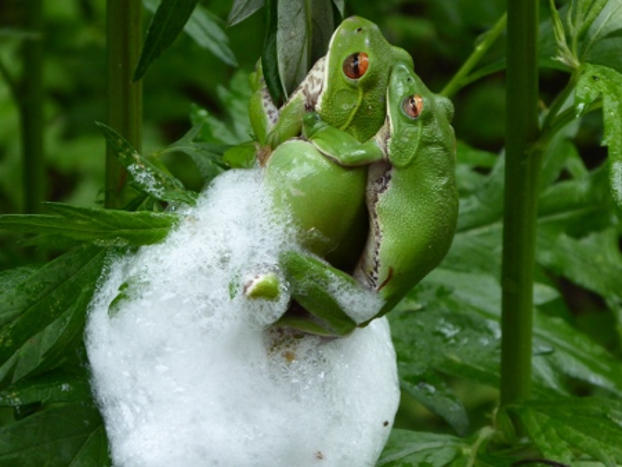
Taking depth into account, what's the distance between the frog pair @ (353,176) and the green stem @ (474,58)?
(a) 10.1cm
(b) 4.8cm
a
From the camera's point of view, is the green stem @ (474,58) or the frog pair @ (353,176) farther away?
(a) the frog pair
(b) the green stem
b
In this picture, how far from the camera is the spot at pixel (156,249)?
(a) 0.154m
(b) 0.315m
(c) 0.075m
b
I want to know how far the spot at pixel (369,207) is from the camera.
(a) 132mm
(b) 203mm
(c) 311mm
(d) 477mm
c
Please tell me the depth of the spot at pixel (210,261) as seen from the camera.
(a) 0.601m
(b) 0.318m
b
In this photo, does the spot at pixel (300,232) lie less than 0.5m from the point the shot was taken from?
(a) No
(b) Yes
b
